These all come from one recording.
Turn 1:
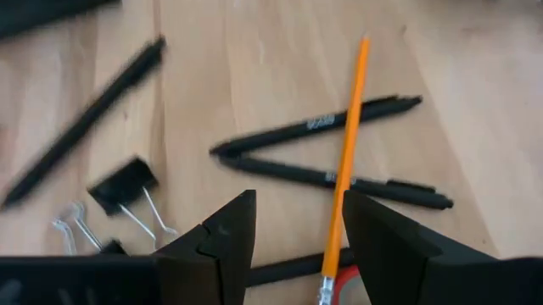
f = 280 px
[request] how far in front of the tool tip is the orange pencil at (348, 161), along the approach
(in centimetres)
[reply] around 5.8 cm
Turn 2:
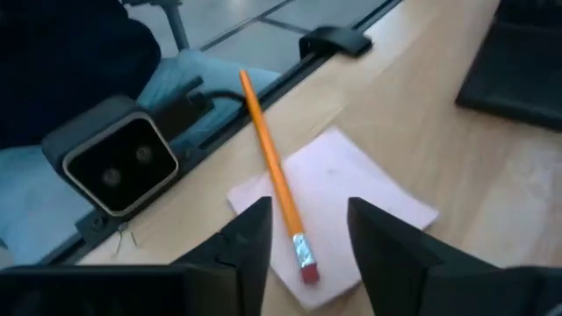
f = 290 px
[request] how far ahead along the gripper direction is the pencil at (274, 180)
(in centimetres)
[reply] around 4.5 cm
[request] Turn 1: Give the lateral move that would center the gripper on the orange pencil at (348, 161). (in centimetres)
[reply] right 3.5 cm
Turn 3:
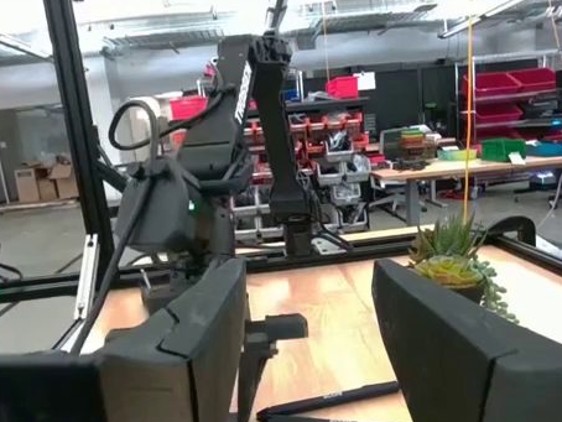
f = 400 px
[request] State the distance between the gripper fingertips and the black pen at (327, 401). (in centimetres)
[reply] around 30.9 cm
